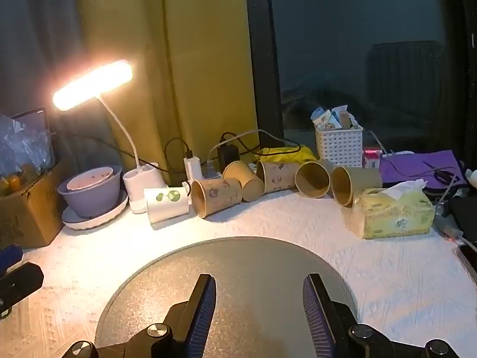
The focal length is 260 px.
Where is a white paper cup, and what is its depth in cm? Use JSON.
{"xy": [165, 202], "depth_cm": 47.0}
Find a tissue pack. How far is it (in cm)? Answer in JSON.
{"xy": [399, 210], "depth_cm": 35.1}
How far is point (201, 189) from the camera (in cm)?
50.3
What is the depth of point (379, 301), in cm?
27.4
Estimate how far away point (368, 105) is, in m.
0.72
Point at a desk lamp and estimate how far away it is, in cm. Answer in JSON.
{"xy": [106, 78], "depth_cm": 35.5}
